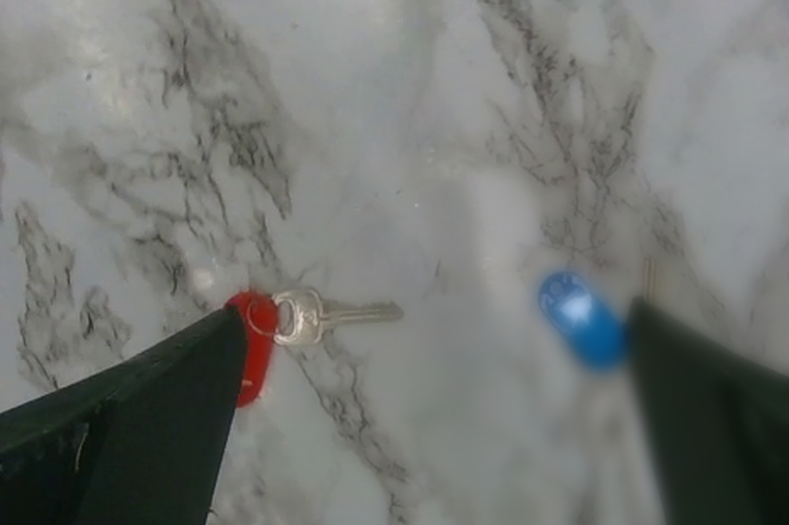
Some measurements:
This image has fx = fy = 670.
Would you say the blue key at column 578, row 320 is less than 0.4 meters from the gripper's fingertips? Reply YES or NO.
YES

